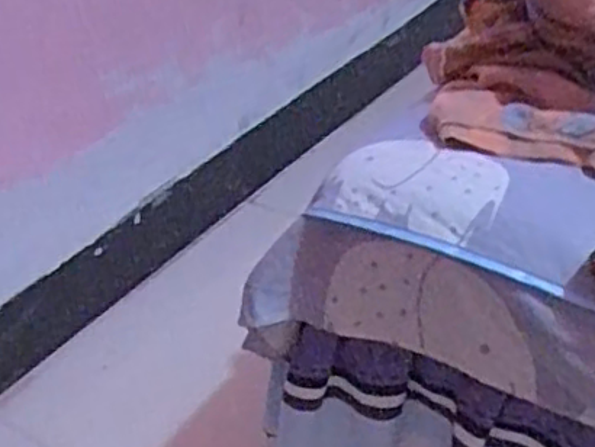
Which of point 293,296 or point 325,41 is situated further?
point 325,41

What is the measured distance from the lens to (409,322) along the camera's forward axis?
62.4cm

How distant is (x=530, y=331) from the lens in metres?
0.569

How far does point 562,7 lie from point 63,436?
2.667 feet

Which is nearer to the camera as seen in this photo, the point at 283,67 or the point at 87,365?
the point at 87,365

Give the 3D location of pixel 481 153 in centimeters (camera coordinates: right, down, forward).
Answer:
(14.0, -5.3, 65.7)

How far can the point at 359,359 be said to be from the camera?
2.165 feet

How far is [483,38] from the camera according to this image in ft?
2.458

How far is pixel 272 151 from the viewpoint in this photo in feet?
4.792

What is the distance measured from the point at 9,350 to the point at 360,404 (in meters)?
0.568

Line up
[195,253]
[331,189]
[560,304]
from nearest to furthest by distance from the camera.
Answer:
[560,304], [331,189], [195,253]

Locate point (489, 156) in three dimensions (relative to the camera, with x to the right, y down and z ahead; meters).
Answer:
(0.146, -0.051, 0.654)

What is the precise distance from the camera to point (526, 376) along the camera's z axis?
58.8 cm

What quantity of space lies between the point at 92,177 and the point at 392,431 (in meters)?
0.632

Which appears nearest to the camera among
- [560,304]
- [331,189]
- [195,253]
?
[560,304]

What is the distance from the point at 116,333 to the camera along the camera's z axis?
1.191 m

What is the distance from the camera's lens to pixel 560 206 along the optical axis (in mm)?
615

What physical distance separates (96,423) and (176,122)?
18.41 inches

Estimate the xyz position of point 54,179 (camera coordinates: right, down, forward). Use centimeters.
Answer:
(-32.2, -5.8, 107.5)

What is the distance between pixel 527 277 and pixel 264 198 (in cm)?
92.4

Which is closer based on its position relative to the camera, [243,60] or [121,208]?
[121,208]

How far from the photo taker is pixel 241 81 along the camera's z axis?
1397 mm

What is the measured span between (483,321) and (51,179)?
67.4 centimetres
